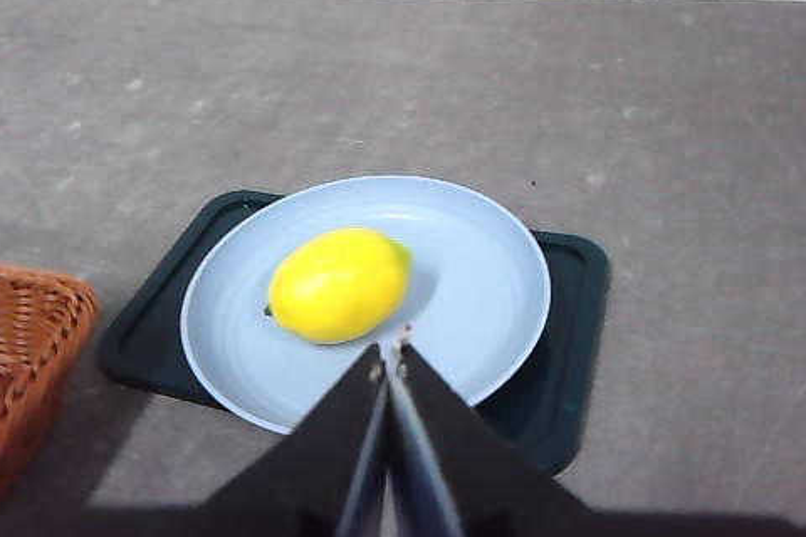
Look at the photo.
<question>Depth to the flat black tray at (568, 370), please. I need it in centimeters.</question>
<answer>38.8</answer>
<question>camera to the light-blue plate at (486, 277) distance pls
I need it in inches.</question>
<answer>17.0</answer>
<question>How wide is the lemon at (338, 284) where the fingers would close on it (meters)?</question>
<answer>0.070</answer>
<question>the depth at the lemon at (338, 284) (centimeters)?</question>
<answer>38.0</answer>
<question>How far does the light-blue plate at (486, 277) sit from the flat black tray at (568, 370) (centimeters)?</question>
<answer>7.2</answer>
